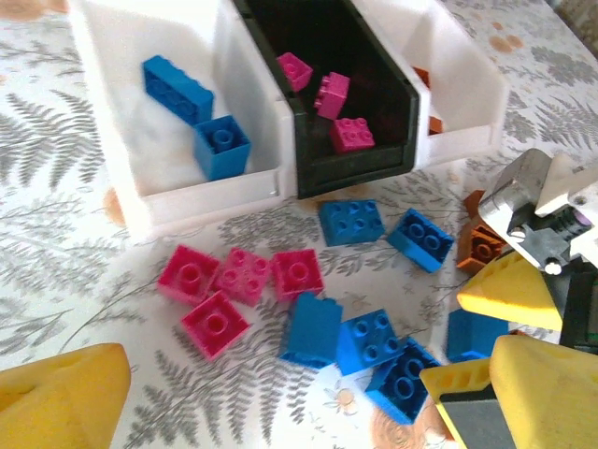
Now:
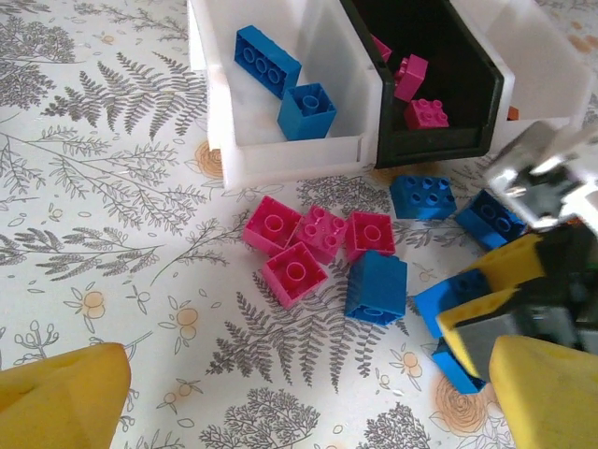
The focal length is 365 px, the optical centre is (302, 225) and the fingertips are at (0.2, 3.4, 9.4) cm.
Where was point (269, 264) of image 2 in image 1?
[185, 320]
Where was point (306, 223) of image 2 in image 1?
[225, 268]
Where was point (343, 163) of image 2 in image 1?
[261, 199]
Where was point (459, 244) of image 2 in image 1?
[391, 266]
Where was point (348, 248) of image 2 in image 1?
[275, 287]
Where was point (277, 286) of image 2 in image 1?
[197, 342]
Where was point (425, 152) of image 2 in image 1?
[348, 177]
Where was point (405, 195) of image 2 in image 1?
[332, 223]
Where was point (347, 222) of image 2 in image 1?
[270, 262]
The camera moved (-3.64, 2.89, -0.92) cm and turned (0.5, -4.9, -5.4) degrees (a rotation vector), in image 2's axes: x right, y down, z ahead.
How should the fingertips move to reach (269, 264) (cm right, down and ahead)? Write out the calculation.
In image 1: (185, 320)
Lens distortion: small
With the camera's turn undone = (185, 320) rotated by (-0.5, 4.9, 5.4) degrees = (210, 311)
Shift in x = 210 - 269 = -59 px
Pixels from centre = 210 - 302 = -92 px
Depth = (focal length * move right - pixels from centre * move ahead) / shift = (365 * (-3.64) - (-92) * (-0.92)) / (-59) = (-1328.6 - 84.64) / (-59) = -1413.24 / (-59) = 24.0 cm
Right of the camera = (x - centre x) * depth / focal length = (269 - 302) * 24.0 / 365 = -2.2 cm
Down from the camera = (y - centre y) * depth / focal length = (264 - 225) * 24.0 / 365 = 2.6 cm
Offset = (right, down, depth) - fingertips = (-2.2, 2.6, 24.0) - (0.2, 3.4, 9.4) = (-2.4, -0.8, 14.6) cm
Between the fingers? no
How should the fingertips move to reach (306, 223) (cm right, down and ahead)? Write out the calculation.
In image 1: (225, 268)
Lens distortion: small
With the camera's turn undone = (225, 268) rotated by (-0.5, 4.9, 5.4) degrees = (253, 265)
Shift in x = 253 - 306 = -53 px
Pixels from centre = 253 - 302 = -49 px
Depth = (focal length * move right - pixels from centre * move ahead) / shift = (365 * (-3.64) - (-49) * (-0.92)) / (-53) = (-1328.6 - 45.08) / (-53) = -1373.68 / (-53) = 25.9 cm
Right of the camera = (x - centre x) * depth / focal length = (306 - 302) * 25.9 / 365 = 0.3 cm
Down from the camera = (y - centre y) * depth / focal length = (223 - 225) * 25.9 / 365 = -0.1 cm
Offset = (right, down, depth) - fingertips = (0.3, -0.1, 25.9) - (0.2, 3.4, 9.4) = (0.1, -3.5, 16.5) cm
Between the fingers? no
